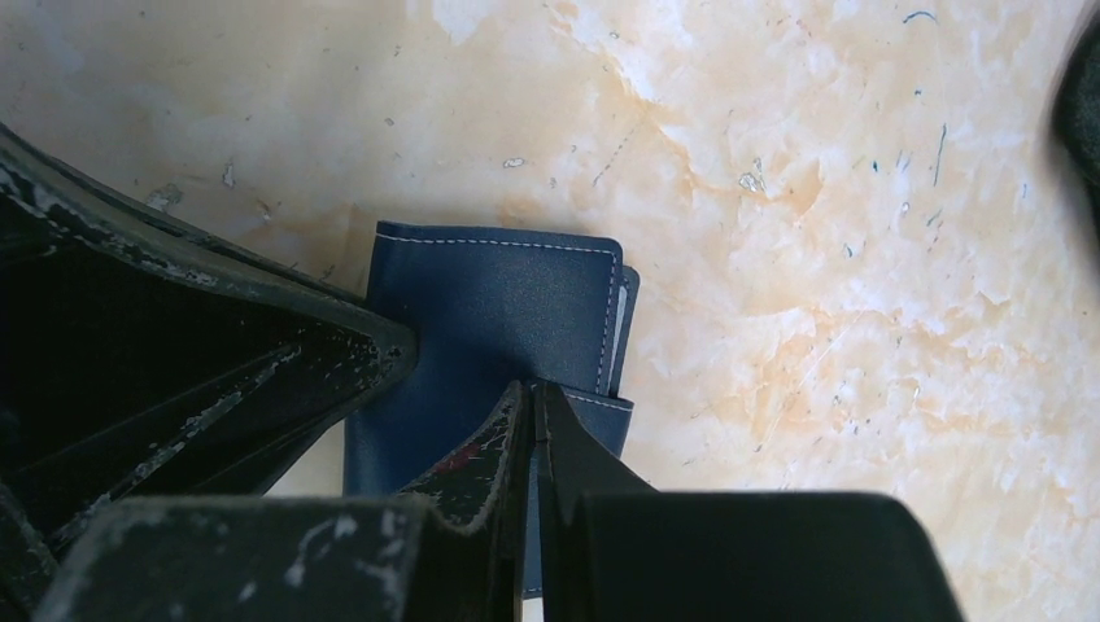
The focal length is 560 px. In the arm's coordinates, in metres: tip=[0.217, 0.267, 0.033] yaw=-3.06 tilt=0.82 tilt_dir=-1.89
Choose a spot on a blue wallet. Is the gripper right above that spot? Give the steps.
Blue wallet: pixel (514, 298)
Where the gripper would land: (508, 374)
Offset right in the image ≈ -0.004 m
Offset up in the image ≈ 0.024 m
Image right, in the arm's axes = (cos(yaw), sin(yaw)) = (cos(-3.06), sin(-3.06)) = (-0.997, -0.082)
Image up, in the arm's axes = (-sin(yaw), cos(yaw)) = (0.082, -0.997)
Move = offset right · image right + offset up · image up = -0.004 · (-0.997, -0.082) + 0.024 · (0.082, -0.997) = (0.006, -0.024) m
Target = tip + move = (0.217, 0.267) + (0.006, -0.024) = (0.223, 0.243) m
Distance to move = √(0.006² + (-0.024)²) = 0.025 m
Lined up (within 0.02 m)? 0.025 ≥ 0.02, so no
